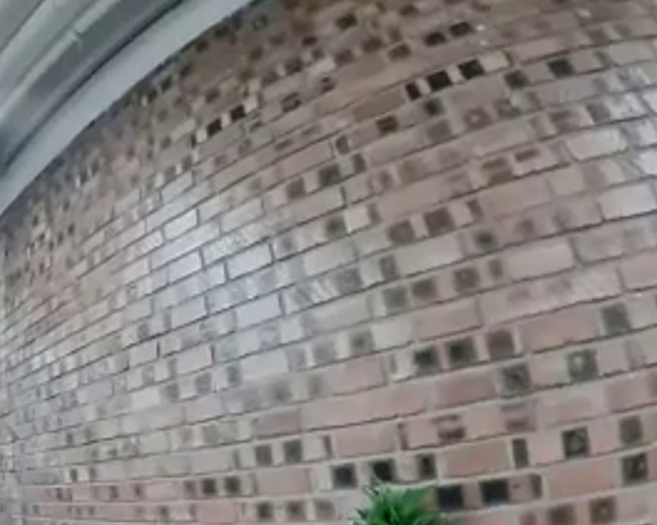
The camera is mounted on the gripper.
How far is the spot at pixel x=260, y=421 from me, looking through this camera?
A. 348mm B. 711mm C. 171mm
B.
From where the camera sits, does the spot at pixel x=332, y=501 lie nearer than the spot at pixel x=192, y=133?
A. Yes B. No
A.
Could you tell me how far apart the spot at pixel x=364, y=409 and the spot at pixel x=374, y=404 really are? Answer in millimeters.
21mm.
Is the distance from the camera to the spot at pixel x=518, y=334 greater than the distance to the spot at pixel x=182, y=389?
A. Yes B. No
B.
Work out how far the spot at pixel x=364, y=409 is from the camera's viewpoint.
A. 1338mm B. 2744mm C. 653mm D. 5628mm
C.
